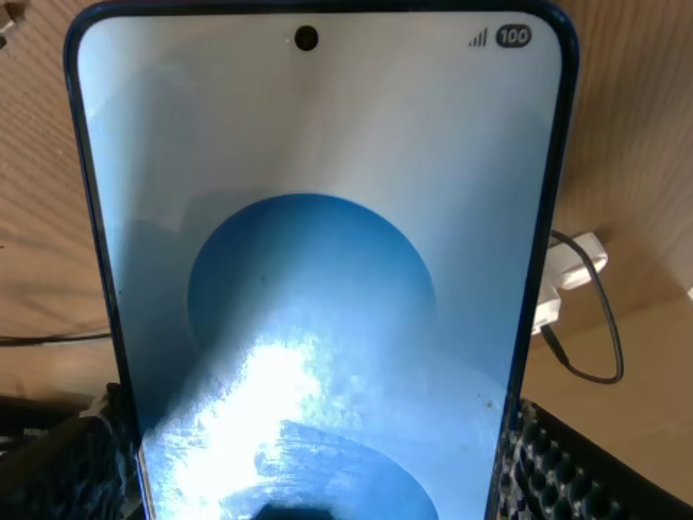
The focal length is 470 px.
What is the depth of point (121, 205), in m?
0.071
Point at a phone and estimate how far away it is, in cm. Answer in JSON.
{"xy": [321, 137], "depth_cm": 6.6}
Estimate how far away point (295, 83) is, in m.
0.064
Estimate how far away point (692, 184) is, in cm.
39.7
